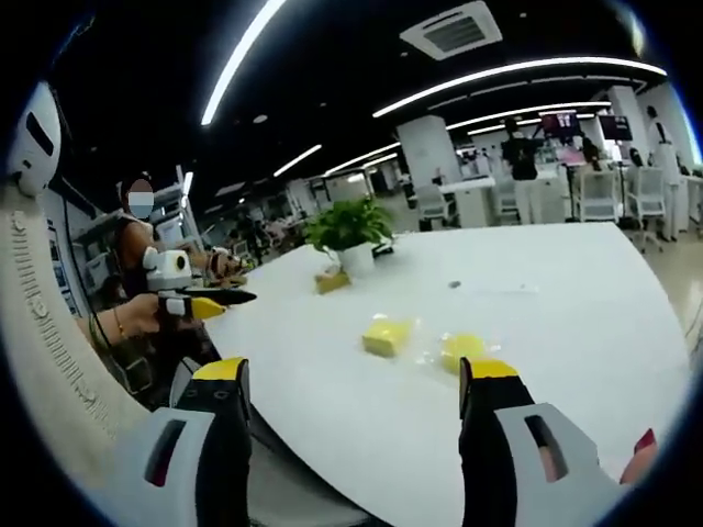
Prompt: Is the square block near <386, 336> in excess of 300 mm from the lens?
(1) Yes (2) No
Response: 1

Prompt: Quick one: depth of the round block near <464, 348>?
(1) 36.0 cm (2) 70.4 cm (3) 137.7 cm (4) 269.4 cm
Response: 1

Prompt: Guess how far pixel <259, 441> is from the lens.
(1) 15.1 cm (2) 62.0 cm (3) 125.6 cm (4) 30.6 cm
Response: 4

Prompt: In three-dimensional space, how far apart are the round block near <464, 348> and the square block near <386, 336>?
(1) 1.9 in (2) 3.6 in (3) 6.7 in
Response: 3

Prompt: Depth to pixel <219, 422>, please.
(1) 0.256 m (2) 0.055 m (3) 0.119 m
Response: 2

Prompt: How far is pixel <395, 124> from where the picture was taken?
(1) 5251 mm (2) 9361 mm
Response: 1

